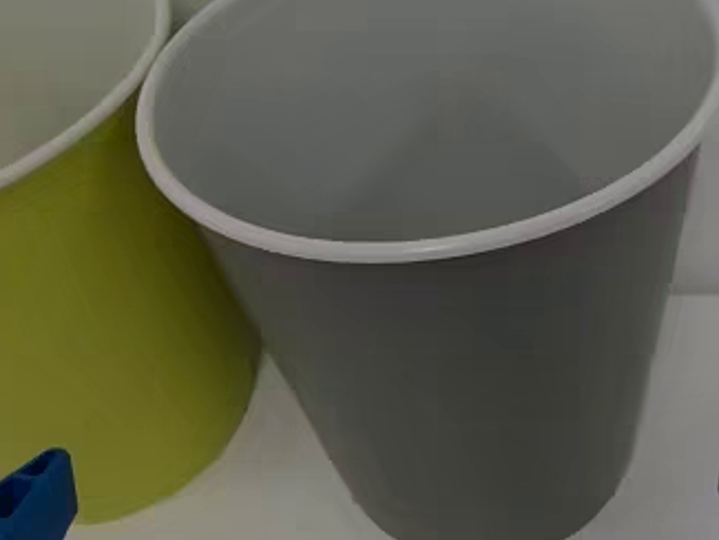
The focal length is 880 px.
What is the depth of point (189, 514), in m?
0.449
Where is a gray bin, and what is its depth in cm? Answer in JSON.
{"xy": [452, 328], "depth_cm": 26.3}
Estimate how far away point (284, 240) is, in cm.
24.6
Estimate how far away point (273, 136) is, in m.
0.386
